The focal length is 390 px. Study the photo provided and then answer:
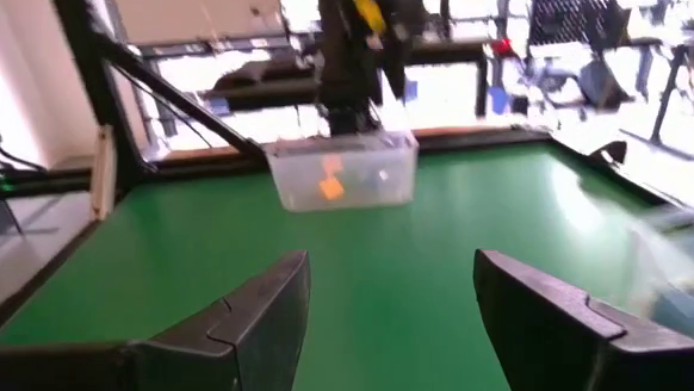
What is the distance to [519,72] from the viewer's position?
326.6cm

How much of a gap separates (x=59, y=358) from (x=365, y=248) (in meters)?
0.413

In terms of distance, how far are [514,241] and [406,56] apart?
25.4 centimetres

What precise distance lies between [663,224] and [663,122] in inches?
128.77

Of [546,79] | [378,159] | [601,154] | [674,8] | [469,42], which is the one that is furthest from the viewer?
[546,79]

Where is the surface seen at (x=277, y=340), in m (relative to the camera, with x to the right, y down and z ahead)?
(-0.014, 0.029, 0.078)

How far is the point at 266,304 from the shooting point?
0.074 metres

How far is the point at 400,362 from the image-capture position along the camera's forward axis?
301mm

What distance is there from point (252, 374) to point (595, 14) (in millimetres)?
2552

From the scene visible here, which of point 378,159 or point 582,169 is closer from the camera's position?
point 378,159

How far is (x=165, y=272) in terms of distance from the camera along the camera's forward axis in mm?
434

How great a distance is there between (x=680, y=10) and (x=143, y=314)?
367.3 cm

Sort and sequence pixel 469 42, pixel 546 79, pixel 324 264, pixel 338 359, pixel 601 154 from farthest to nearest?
pixel 546 79, pixel 469 42, pixel 601 154, pixel 324 264, pixel 338 359

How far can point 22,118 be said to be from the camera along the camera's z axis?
8.957ft

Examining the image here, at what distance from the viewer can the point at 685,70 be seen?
2820 millimetres

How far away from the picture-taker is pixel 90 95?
0.584 m

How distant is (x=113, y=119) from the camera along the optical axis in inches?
23.68

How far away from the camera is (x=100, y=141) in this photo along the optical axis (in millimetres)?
598

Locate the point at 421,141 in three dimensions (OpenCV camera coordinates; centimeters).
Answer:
(13.7, -9.9, 71.0)

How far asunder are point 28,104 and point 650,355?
3616mm

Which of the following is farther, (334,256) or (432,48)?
(432,48)

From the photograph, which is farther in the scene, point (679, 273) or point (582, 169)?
point (582, 169)

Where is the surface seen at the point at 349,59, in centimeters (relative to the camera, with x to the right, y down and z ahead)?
(0.4, -16.3, 46.9)
